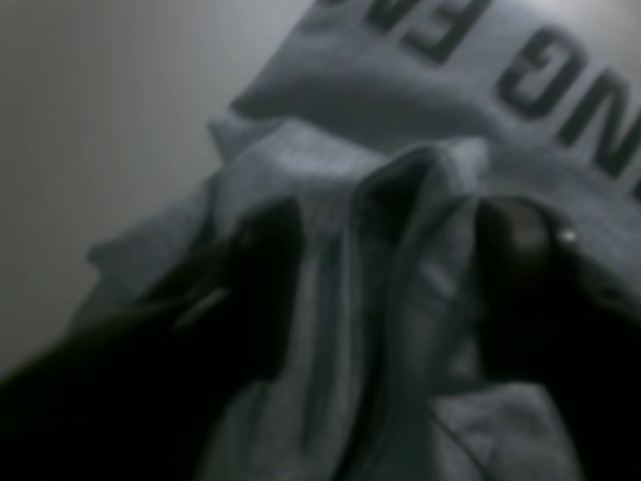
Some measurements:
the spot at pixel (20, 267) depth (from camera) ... 182 mm
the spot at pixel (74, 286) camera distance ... 180 mm
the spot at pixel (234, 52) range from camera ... 190 mm
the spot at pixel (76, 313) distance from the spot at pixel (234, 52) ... 119 mm
